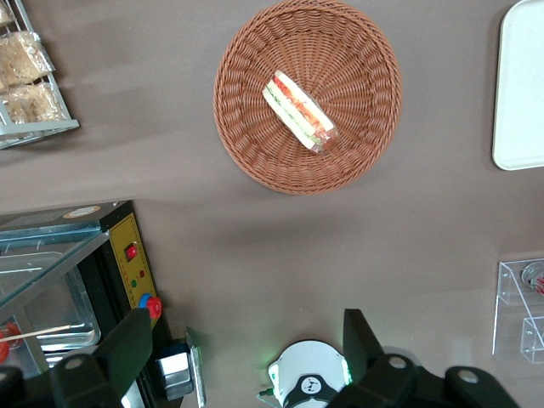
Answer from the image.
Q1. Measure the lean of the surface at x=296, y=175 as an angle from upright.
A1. ~41°

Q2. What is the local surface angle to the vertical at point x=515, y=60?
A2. ~90°

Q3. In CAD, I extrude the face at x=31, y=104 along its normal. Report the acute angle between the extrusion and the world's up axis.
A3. ~4°

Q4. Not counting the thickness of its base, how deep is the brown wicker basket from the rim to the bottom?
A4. ~4 centimetres

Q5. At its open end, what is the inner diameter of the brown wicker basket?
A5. ~28 centimetres

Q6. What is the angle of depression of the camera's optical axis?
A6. ~72°

